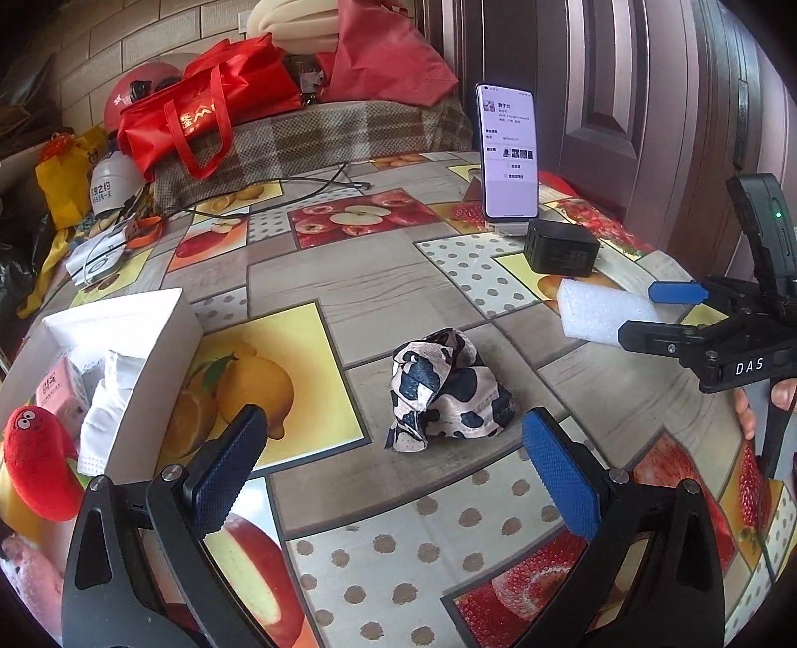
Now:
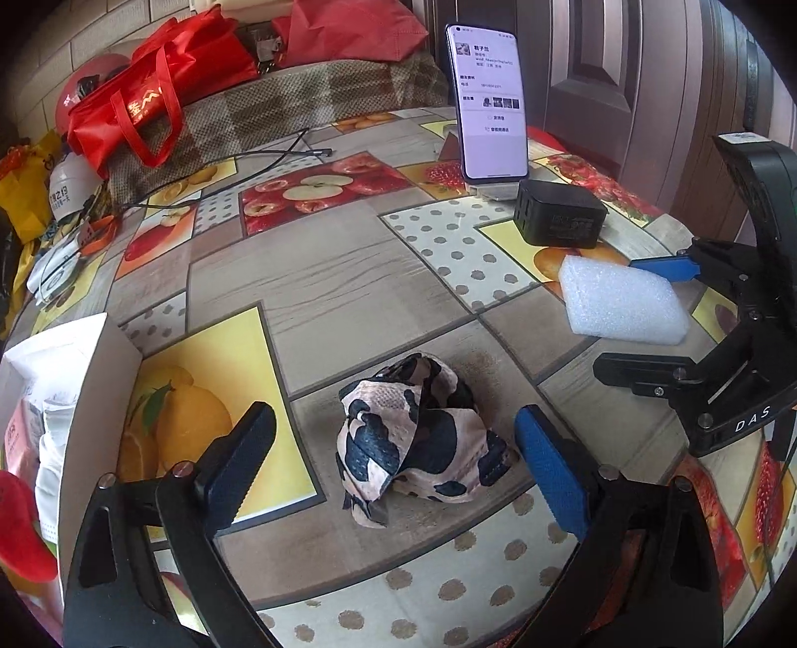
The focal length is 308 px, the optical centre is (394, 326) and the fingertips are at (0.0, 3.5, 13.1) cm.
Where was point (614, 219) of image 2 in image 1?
[608, 253]
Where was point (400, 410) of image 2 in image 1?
[439, 358]
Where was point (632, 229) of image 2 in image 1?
[625, 262]
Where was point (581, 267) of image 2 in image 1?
[574, 287]
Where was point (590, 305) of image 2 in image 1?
[579, 314]
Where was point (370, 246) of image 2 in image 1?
[407, 266]
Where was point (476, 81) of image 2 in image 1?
[498, 134]
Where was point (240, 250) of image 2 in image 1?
[296, 259]
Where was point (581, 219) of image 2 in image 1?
[577, 251]
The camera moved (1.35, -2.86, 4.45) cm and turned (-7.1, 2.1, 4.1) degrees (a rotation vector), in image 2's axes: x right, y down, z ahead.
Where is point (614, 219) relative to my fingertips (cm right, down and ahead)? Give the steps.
Same point in image 1: (608, 253)
Lens distortion: too large to triangulate
Depth ≈ 22.1 cm
Right of the camera ≈ 20.7 cm
Down from the camera ≈ -10.1 cm
From the fingertips = (right, down, depth) − fingertips = (20.7, -10.1, 22.1) − (0.0, 3.5, 13.1) = (20.7, -13.6, 9.0) cm
If I closed now, would that point be between the fingertips? no
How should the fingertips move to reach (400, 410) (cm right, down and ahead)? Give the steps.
Same point in image 1: (439, 358)
Lens distortion: small
Corrected for the turn = (439, 358) rotated by (7.1, -2.1, -4.1) degrees = (428, 317)
Parallax in y = 317 − 410 = -93 px
Pixels from centre = 317 − 326 = -9 px
Depth = (focal length × move down − pixels from centre × move ahead) ÷ parallax = (308 × (-2.86) − (-9) × 4.45) ÷ (-93) = (-880.88 − (-40.05)) ÷ (-93) = -840.83 ÷ (-93) = 9.0 cm
Right of the camera = (x − centre x) × depth ÷ focal length = (400 − 394) × 9.0 ÷ 308 = 0.2 cm
Down from the camera = (y − centre y) × depth ÷ focal length = (410 − 326) × 9.0 ÷ 308 = 2.5 cm
From the fingertips = (right, down, depth) − fingertips = (0.2, 2.5, 9.0) − (0.0, 3.5, 13.1) = (0.2, -1.0, -4.1) cm
If I closed now, would that point be between the fingertips? no
